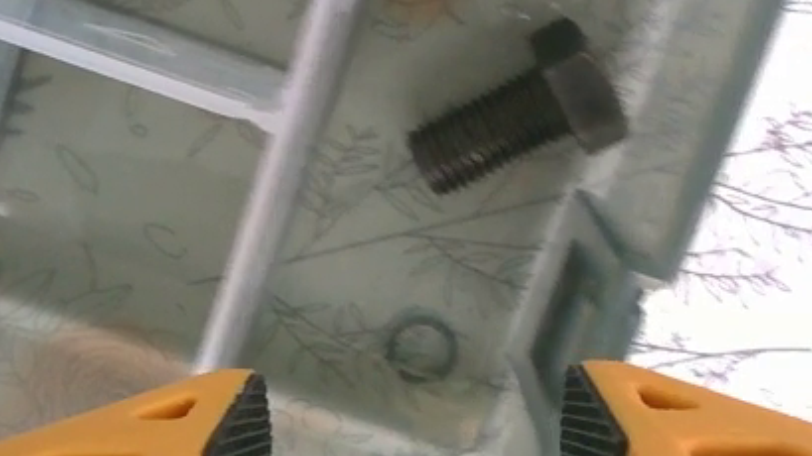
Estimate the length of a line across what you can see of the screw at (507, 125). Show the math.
Physical size ≈ 4.0 cm
Endpoints: (421, 175), (602, 71)
Size in pixels = √((602 - 421)² + (175 - 71)²) = 209 px
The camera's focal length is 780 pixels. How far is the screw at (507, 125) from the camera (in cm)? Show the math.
Distance from the camera = focal length · physical size / size in pixels = 780 · 4.0 / 209 = 14.9 cm
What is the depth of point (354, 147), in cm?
16.9
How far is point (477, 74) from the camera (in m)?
0.167
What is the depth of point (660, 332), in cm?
17.5
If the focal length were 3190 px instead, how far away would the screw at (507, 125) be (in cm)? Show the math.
Distance from the camera = focal length · physical size / size in pixels = 3190 · 4.0 / 209 = 61.1 cm
